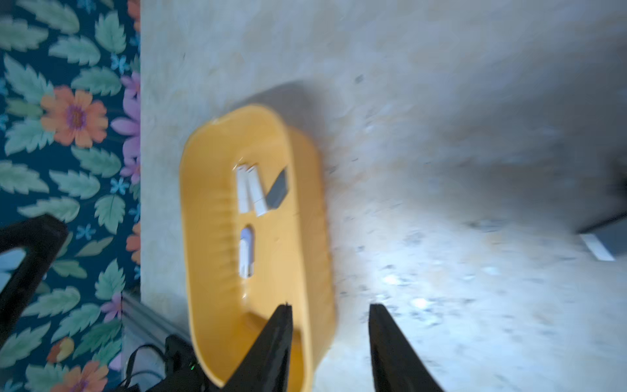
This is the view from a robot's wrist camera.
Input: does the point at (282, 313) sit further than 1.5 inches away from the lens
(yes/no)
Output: yes
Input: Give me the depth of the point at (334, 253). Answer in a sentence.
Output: The z-distance from the camera to the point at (334, 253) is 8.6 inches.
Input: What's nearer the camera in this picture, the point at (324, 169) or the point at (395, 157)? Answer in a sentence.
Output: Between the point at (395, 157) and the point at (324, 169), the nearer to the camera turns out to be the point at (395, 157).
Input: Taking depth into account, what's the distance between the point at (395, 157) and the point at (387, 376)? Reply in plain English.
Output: Straight-line distance, the point at (395, 157) to the point at (387, 376): 6.0 inches.
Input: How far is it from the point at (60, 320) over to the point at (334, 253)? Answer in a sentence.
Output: The straight-line distance between the point at (60, 320) and the point at (334, 253) is 23.4 inches.
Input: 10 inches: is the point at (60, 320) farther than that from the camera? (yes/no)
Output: yes
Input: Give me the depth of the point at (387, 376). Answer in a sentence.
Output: Looking through the camera, the point at (387, 376) is about 2.7 inches away.
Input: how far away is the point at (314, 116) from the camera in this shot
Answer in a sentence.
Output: The point at (314, 116) appears at a camera distance of 9.0 inches.
